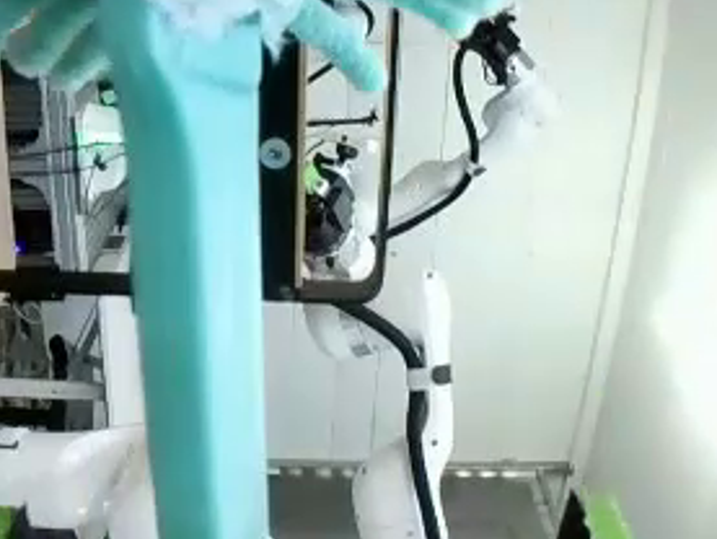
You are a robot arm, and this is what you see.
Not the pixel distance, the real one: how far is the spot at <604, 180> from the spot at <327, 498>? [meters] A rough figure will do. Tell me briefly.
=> Best guess: 1.9 m.
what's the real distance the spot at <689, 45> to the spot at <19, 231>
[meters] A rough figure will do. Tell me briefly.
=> Just about 2.5 m.
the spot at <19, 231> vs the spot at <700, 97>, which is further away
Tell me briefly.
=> the spot at <700, 97>
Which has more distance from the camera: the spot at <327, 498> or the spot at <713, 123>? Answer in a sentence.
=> The spot at <327, 498> is farther.
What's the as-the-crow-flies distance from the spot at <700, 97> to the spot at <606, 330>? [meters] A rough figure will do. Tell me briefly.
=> Looks like 1.3 m.
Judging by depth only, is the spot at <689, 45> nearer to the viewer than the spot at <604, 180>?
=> yes
